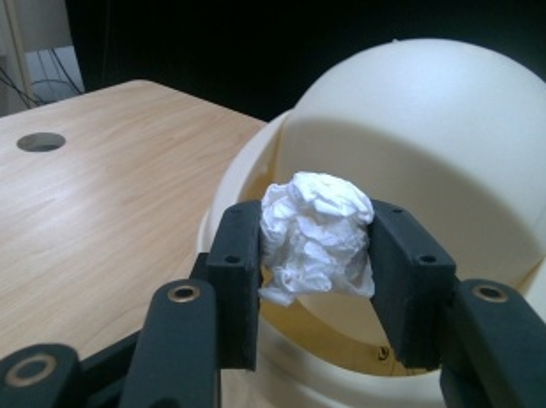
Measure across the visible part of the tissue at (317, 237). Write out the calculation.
Physical span ~ 3.0 cm
Opposite edges: (317, 173), (317, 292)
Apparent span = 292 - 173 = 119 px
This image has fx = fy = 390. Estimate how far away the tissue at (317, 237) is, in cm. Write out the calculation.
Depth = focal length * physical span / apparent span = 390 * 3.0 / 119 = 9.8 cm
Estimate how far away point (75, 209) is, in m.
0.353
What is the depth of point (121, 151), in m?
0.449
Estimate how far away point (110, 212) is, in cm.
35.8
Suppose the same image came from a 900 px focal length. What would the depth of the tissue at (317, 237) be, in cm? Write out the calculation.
Depth = focal length * physical span / apparent span = 900 * 3.0 / 119 = 22.7 cm
